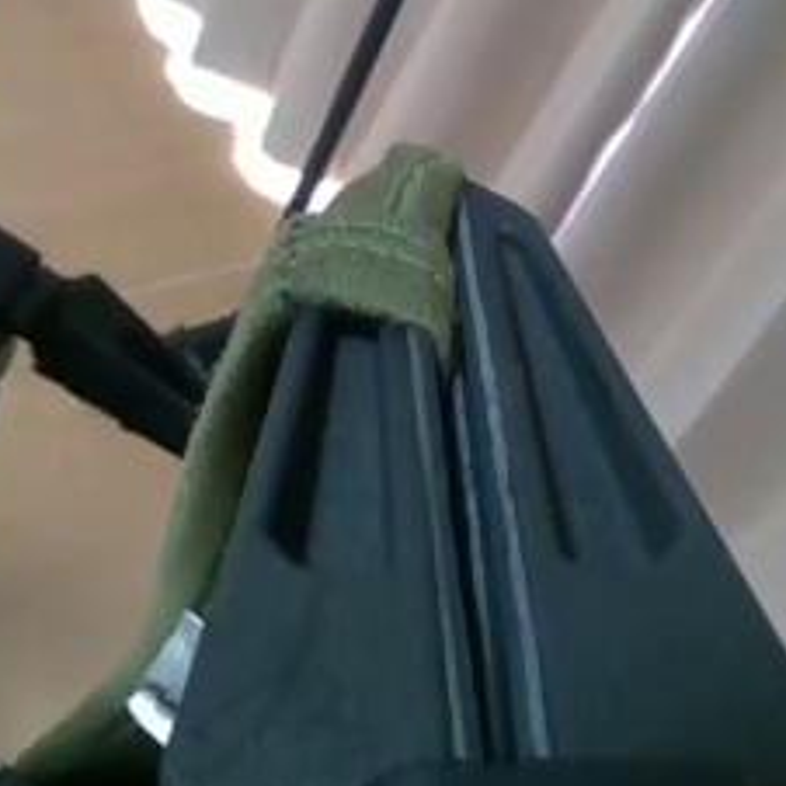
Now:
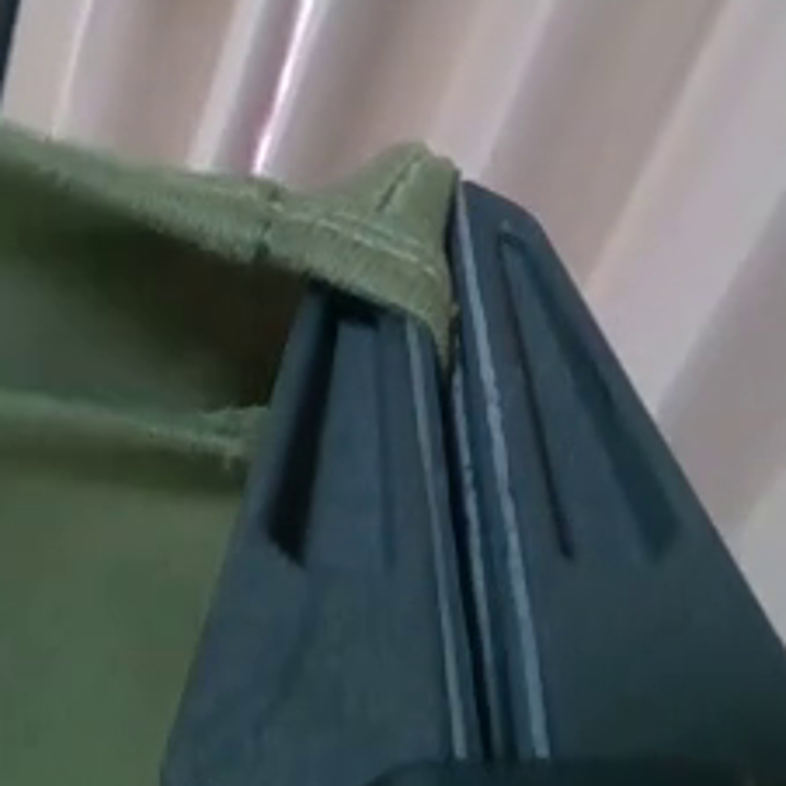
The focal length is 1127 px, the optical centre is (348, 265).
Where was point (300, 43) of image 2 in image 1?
out of view
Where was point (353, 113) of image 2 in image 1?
out of view
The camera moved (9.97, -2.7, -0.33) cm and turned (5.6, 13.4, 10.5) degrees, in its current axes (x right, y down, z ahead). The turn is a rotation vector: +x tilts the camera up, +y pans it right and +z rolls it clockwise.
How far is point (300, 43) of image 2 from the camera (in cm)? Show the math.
Match in image 1: out of view, so can't triangulate
Depth ≈ 89.7 cm
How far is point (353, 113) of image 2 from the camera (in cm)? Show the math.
Match in image 1: out of view, so can't triangulate
Depth ≈ 93.1 cm
